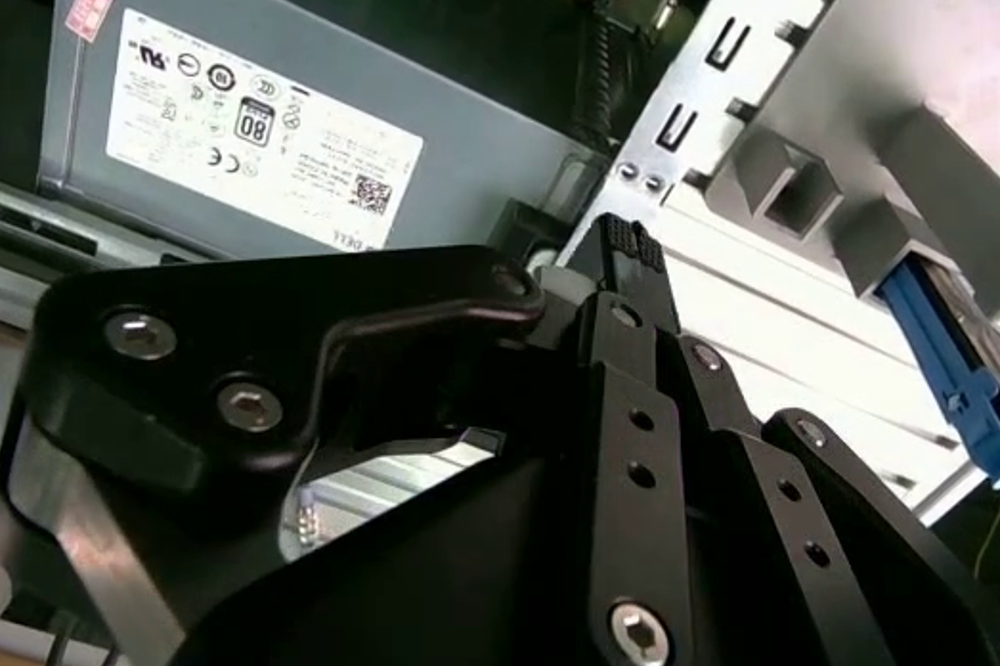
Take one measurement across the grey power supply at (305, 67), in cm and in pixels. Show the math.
Real size ≈ 13.7 cm
Edge pixels: (54, 44), (579, 94)
Size in the image = √((579 − 54)² + (94 − 44)²) = 527 px
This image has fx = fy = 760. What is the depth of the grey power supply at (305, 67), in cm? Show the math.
Depth = focal length × real size ÷ size in the image = 760 × 13.7 ÷ 527 = 19.8 cm
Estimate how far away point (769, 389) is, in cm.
44.9
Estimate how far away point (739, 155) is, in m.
0.36
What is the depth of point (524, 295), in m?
0.11
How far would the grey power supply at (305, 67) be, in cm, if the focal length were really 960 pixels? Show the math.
Depth = focal length × real size ÷ size in the image = 960 × 13.7 ÷ 527 = 25.0 cm
